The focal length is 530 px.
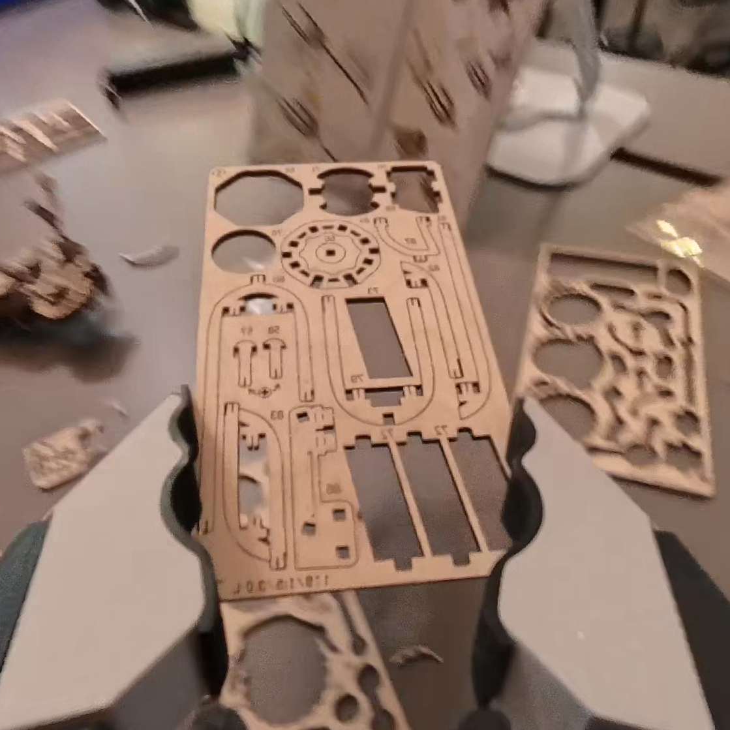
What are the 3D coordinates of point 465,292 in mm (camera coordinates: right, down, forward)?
(33, -22, 177)

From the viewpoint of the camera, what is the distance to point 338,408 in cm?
14.9

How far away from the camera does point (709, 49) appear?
7.377ft

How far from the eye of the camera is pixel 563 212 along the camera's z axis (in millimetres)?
388

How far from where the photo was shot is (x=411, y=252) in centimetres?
18.7

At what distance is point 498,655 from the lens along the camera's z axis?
6.8 centimetres

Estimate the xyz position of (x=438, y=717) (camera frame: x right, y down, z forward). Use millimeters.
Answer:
(27, 128, 175)

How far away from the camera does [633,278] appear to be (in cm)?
33.7

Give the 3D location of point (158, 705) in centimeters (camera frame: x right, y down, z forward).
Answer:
(-2.6, 4.3, 6.0)

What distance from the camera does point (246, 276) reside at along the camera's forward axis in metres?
0.176

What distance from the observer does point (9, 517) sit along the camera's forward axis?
0.240 m

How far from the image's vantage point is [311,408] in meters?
0.148
